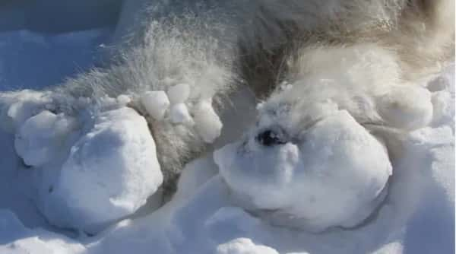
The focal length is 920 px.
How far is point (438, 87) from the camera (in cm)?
163.9
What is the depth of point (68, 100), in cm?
155.8
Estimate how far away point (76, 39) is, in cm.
181.4
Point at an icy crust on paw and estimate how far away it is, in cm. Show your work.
Pixel: (310, 176)
Opposite edges: (225, 180), (391, 171)
Span in pixels = √((391 − 225)² + (180 − 171)²) = 166 px
True span ≈ 26.0 cm
Distance from the camera = focal length × true span / span in pixels = 920 × 26.0 / 166 = 144.1 cm
